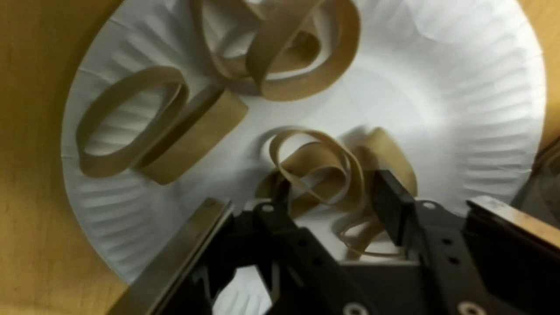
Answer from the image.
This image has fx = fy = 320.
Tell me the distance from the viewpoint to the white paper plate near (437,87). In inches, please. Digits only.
5.5
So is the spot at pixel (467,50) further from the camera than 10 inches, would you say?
No.
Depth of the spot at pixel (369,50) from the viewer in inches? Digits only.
5.1
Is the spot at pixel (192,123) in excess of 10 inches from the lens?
No.
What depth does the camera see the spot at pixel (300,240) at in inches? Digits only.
4.0
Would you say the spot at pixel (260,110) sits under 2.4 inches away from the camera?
No.
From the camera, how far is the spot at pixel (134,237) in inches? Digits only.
6.9
